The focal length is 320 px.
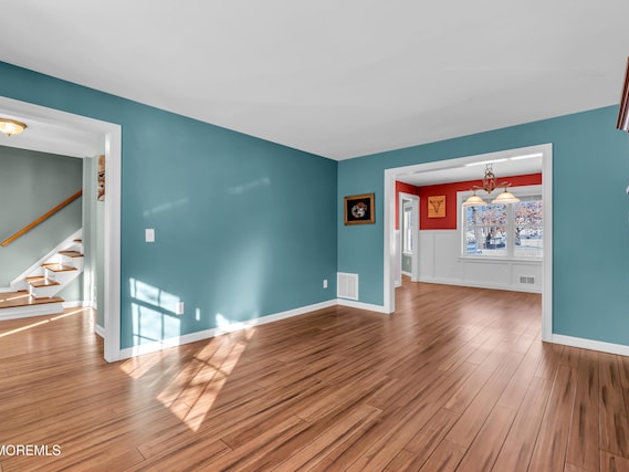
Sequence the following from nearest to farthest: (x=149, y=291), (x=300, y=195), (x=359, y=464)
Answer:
(x=359, y=464)
(x=149, y=291)
(x=300, y=195)

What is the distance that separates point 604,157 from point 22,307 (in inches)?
287

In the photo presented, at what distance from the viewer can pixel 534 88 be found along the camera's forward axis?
2900mm

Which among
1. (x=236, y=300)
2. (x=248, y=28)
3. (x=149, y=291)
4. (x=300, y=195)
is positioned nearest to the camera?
(x=248, y=28)

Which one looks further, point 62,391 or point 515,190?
point 515,190

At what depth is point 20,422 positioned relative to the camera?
1.93 metres

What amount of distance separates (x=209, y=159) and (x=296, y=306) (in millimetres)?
2435

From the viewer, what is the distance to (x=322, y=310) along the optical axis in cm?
512

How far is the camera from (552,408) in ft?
7.30

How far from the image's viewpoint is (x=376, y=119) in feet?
11.9

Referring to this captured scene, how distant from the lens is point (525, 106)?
3.29 metres

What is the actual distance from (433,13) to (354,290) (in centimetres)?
403

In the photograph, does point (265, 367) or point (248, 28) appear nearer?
point (248, 28)

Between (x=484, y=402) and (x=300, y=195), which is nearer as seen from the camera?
(x=484, y=402)

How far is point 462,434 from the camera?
75.1 inches

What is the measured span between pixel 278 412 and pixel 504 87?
3204 mm

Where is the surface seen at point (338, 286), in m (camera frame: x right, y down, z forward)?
(0.41, 0.87, 5.49)

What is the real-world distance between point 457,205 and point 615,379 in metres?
5.69

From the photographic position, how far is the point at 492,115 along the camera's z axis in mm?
3507

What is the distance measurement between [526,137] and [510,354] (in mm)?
2401

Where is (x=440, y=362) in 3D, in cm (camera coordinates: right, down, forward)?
(115, 116, 299)

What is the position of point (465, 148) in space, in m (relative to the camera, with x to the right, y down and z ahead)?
(1.92, -1.11, 4.15)

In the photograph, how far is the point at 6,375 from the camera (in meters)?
2.57
